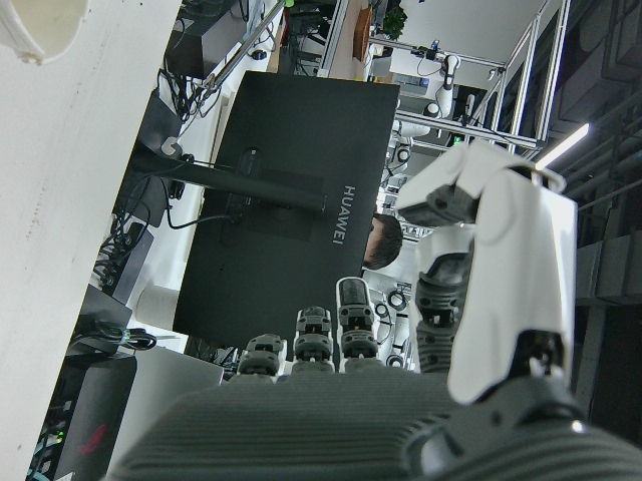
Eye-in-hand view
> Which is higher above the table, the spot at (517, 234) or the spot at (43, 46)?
spot at (517, 234)
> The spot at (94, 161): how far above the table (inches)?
0.0
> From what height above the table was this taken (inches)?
13.6
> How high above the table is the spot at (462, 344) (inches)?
14.7
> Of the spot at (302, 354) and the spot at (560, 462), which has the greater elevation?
spot at (560, 462)
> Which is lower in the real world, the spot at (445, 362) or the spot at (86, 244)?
spot at (86, 244)
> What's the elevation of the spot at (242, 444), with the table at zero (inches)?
12.9
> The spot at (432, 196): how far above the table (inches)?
14.2
